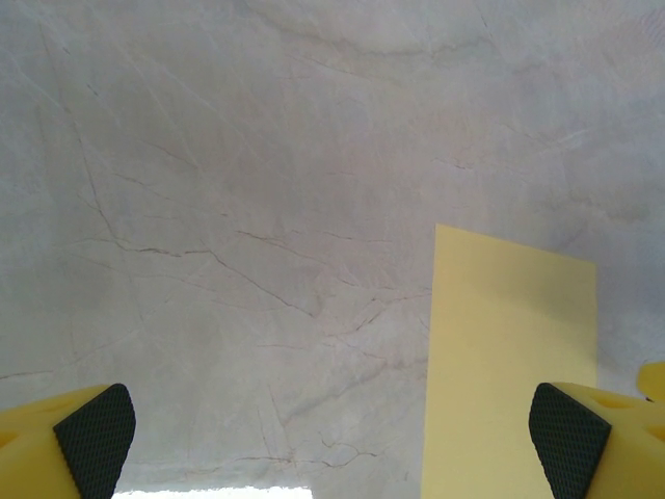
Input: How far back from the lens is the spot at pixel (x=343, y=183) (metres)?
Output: 0.215 metres
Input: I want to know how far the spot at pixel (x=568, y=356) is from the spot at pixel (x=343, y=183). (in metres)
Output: 0.241 metres
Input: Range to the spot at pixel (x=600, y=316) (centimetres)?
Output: 34.9 centimetres
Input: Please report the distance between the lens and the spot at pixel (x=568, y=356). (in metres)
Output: 0.319 metres
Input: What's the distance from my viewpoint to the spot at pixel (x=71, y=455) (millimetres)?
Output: 73 millimetres
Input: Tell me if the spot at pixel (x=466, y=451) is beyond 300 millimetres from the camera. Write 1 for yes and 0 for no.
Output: 0
